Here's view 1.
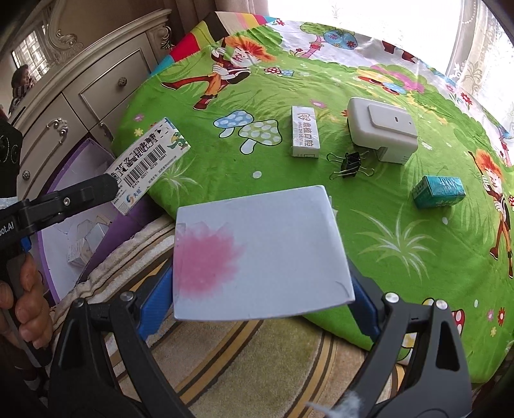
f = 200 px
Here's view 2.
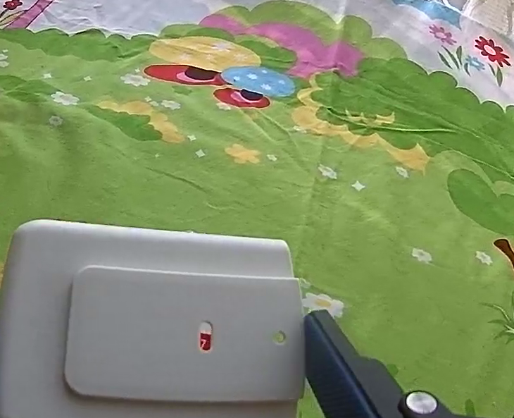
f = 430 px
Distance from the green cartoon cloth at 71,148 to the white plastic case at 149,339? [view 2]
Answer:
Close to 17.1 centimeters.
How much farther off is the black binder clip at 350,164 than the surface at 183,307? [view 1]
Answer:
I'd say 9.8 centimeters.
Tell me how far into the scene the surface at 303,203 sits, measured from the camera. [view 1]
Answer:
Looks like 10.2 centimeters.
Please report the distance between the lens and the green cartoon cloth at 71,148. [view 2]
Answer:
About 23.3 centimeters.
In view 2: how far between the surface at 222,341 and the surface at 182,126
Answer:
It comes to 18.6 centimeters.
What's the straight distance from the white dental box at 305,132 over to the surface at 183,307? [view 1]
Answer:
Approximately 20.4 centimeters.
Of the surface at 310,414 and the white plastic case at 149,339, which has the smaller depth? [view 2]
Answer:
The white plastic case at 149,339 is closer to the camera.
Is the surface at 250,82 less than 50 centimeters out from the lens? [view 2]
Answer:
yes
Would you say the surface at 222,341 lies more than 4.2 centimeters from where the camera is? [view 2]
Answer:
yes
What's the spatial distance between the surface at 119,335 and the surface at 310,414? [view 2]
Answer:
Approximately 10.3 centimeters.
